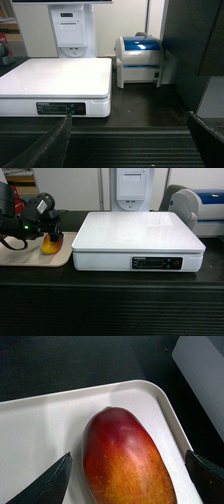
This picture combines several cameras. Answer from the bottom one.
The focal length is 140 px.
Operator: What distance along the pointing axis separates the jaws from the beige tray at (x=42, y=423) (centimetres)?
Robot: 6.3 cm.
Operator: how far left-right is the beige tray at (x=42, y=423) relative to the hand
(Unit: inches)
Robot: Left by 3.6 in.
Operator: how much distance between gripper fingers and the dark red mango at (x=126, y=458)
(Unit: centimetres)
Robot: 1.2 cm.
